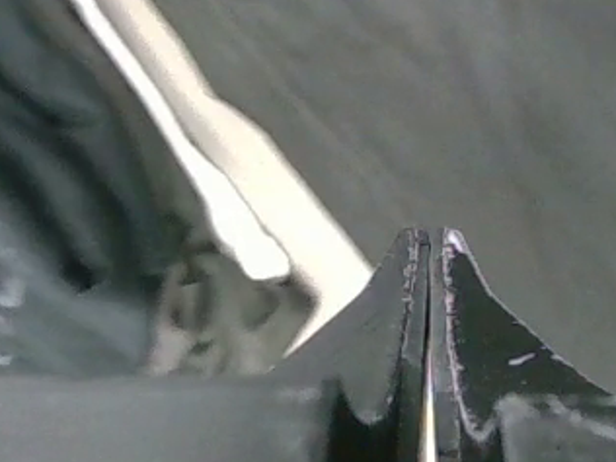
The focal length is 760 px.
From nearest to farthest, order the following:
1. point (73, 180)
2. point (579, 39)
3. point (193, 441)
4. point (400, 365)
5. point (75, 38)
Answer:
point (193, 441)
point (400, 365)
point (579, 39)
point (73, 180)
point (75, 38)

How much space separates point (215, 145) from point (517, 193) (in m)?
0.135

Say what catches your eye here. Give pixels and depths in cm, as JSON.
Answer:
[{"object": "cloth", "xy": [611, 30], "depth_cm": 16.4}]

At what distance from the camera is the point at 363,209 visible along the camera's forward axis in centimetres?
24.8

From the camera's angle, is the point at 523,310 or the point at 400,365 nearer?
the point at 400,365

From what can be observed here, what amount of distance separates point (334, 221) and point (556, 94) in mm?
99

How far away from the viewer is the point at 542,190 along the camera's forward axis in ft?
0.643

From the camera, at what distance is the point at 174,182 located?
0.968 ft

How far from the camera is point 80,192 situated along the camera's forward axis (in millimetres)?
262

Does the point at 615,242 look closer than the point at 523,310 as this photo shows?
Yes

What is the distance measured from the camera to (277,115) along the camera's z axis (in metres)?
0.259

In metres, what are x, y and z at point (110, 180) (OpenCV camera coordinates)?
(-0.067, -0.018, 0.275)

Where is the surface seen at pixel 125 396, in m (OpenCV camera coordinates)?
(-0.008, 0.007, 0.037)

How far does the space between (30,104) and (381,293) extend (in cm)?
21.1

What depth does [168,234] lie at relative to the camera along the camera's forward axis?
28.0 cm

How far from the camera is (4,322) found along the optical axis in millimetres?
358

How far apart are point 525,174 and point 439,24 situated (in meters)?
0.047

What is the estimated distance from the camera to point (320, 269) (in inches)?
11.14
